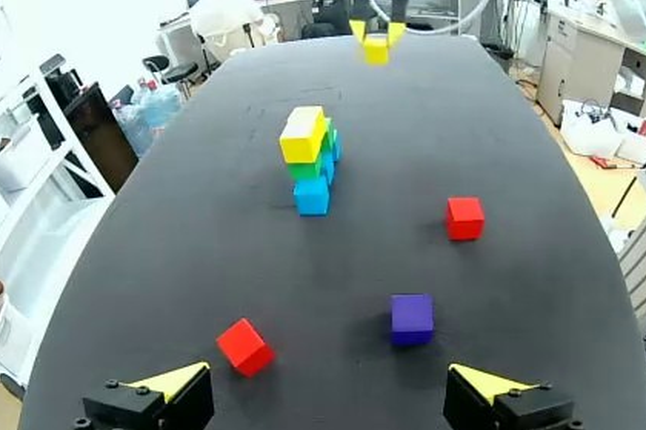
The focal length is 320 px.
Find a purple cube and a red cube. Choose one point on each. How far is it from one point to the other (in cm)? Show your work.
Purple cube: pixel (412, 321), depth ≈ 22.9 cm
Red cube: pixel (242, 344), depth ≈ 23.7 cm
Offset in the image plane ≈ 13.0 cm
Depth offset = 23.7 − 22.9 = 0.8 cm
Straight-line distance = √(offset in the image plane² + depth offset²) = √(13.0² + 0.8²) = 13.0 cm
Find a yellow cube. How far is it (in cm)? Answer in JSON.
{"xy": [303, 132], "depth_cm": 29.1}
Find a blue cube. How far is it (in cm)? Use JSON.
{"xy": [309, 191], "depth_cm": 32.5}
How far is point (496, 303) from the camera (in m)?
0.256
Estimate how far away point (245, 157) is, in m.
0.435
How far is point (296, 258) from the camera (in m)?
0.316
